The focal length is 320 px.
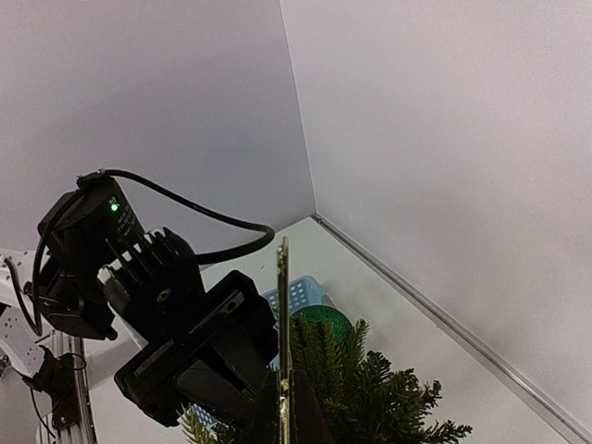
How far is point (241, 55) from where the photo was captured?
23.86 inches

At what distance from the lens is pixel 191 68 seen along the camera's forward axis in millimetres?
567

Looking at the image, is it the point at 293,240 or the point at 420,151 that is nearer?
the point at 420,151

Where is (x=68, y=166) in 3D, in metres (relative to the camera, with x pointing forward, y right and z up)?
(0.523, -0.440, 0.111)

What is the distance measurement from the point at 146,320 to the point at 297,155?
0.721 metres

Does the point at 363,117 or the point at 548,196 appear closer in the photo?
the point at 548,196

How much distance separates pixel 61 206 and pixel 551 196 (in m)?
0.494

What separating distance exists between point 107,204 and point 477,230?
0.486m

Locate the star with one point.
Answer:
(284, 306)

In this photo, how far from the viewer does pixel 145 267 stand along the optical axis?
0.101 metres

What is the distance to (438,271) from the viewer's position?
56.0 centimetres

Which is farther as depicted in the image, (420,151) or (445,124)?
(420,151)

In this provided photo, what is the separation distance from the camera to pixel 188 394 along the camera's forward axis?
137 millimetres

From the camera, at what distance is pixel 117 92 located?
1.688 ft

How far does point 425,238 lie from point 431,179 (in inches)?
5.01

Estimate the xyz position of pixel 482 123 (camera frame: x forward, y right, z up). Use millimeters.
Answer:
(355, 255, 131)

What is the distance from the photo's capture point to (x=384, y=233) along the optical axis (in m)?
0.673

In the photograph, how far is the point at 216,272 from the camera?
78.4cm
